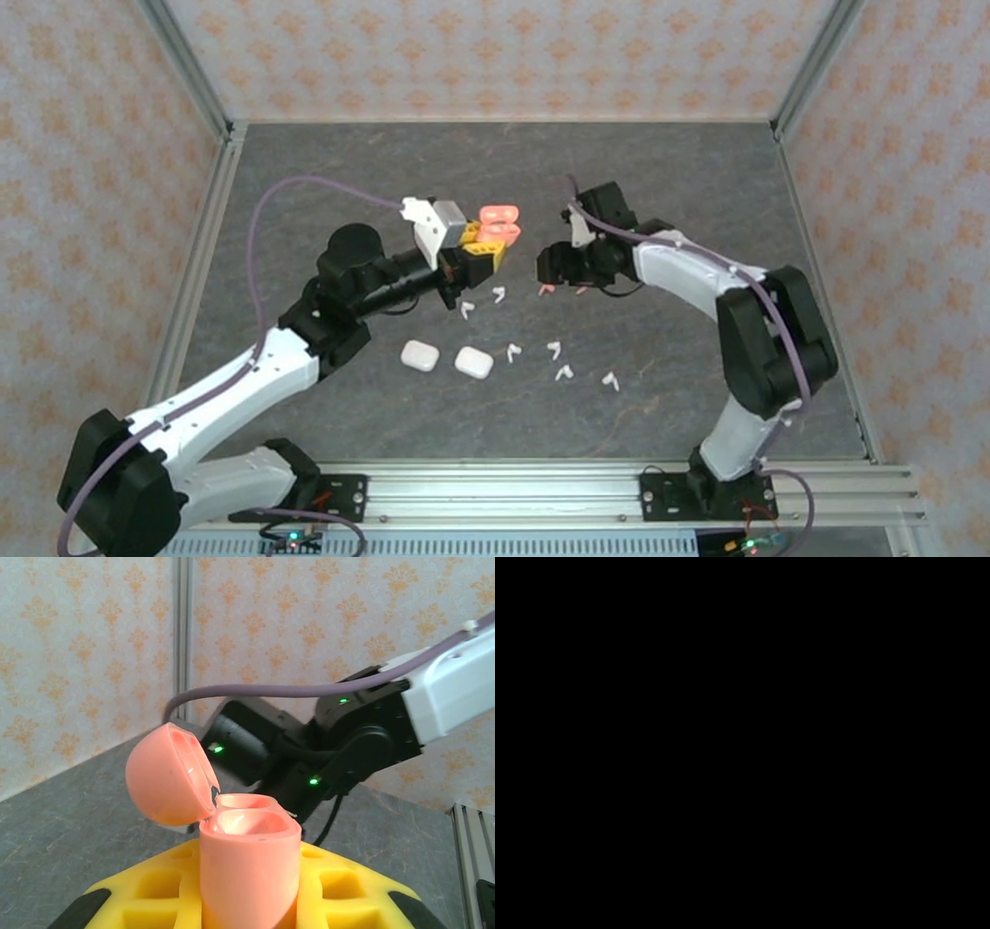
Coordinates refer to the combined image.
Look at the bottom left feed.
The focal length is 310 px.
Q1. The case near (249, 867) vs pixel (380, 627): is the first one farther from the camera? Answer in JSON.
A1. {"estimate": false}

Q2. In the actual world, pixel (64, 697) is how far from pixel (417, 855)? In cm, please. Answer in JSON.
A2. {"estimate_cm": 69.7}

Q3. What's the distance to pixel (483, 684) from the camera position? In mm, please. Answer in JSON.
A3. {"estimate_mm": 203}

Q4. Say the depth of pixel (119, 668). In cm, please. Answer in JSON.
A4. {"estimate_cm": 68.0}

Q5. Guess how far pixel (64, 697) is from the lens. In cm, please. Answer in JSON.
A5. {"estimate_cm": 58.5}

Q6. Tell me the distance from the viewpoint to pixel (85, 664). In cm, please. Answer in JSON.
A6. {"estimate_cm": 60.2}

